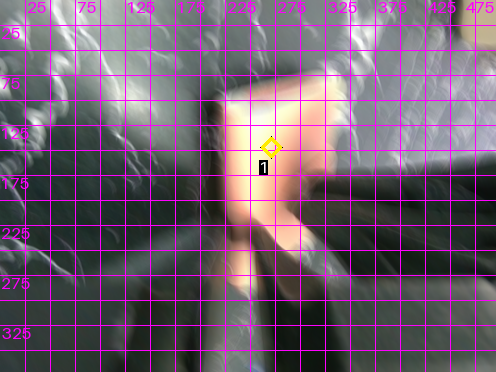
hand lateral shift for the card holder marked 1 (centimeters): 1.4 right
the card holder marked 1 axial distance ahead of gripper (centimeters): 1.5
